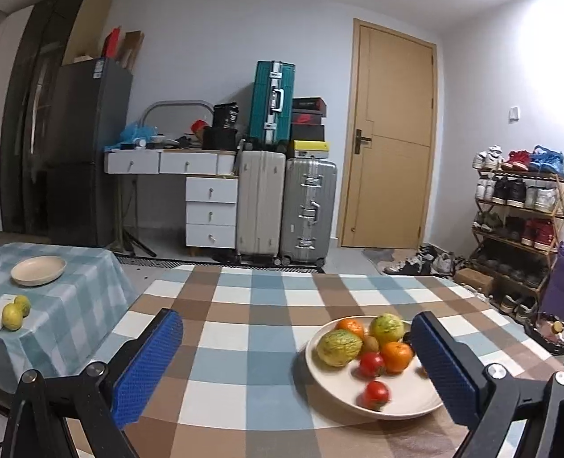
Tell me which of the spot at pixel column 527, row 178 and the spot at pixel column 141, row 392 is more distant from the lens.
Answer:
the spot at pixel column 527, row 178
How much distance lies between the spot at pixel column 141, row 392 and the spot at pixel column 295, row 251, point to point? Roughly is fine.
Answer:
1.8 m
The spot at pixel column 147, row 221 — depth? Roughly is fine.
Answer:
2.1 m
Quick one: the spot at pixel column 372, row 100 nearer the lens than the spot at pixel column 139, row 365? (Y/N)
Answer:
N
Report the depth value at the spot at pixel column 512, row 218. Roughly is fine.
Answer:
1.3 m
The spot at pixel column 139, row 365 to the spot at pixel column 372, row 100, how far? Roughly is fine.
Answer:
2.6 m
